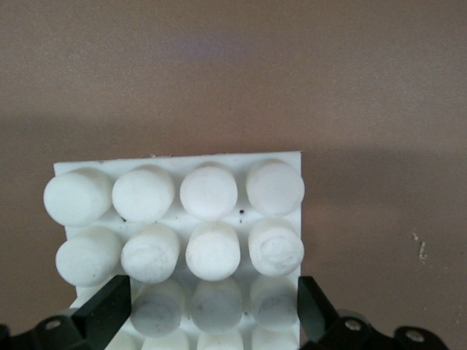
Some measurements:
The sideways and vertical offset from the gripper's axis to the plate at pixel x=183, y=219 is 2 centimetres left and 4 centimetres up.
The camera sees the plate at pixel x=183, y=219 at a depth of 15 centimetres.
